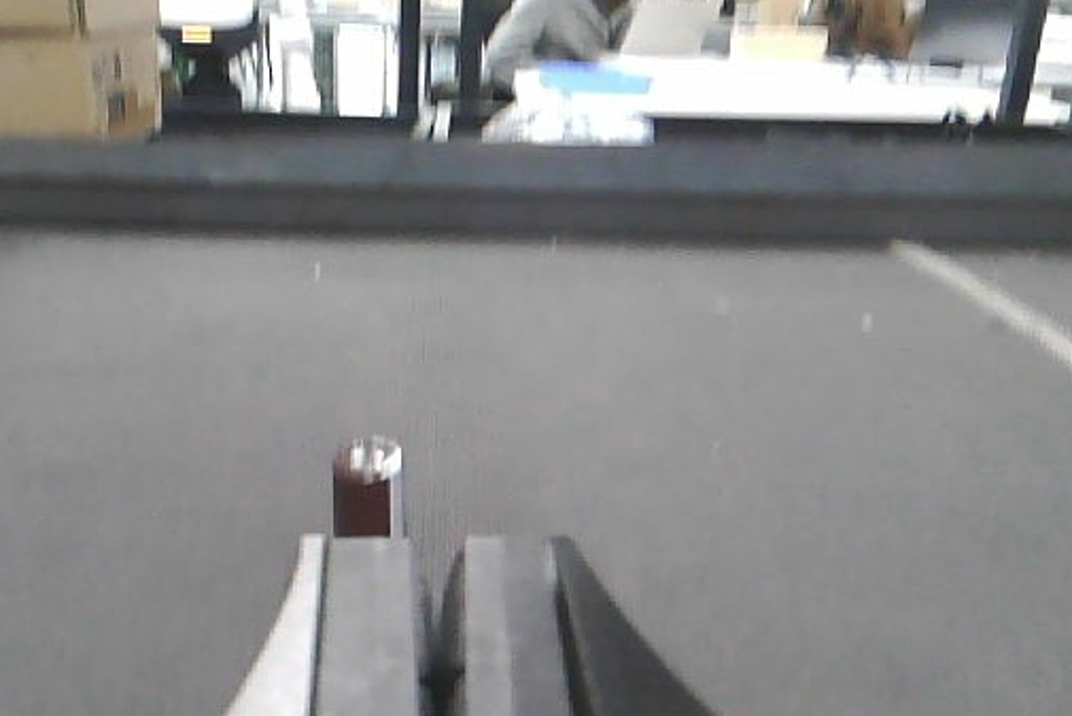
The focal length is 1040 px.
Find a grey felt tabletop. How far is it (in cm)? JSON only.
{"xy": [13, 408], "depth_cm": 57.2}
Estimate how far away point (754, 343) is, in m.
0.68
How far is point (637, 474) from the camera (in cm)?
50.9
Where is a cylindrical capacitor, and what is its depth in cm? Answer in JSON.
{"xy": [368, 485], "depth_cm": 41.8}
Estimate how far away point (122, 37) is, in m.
1.02
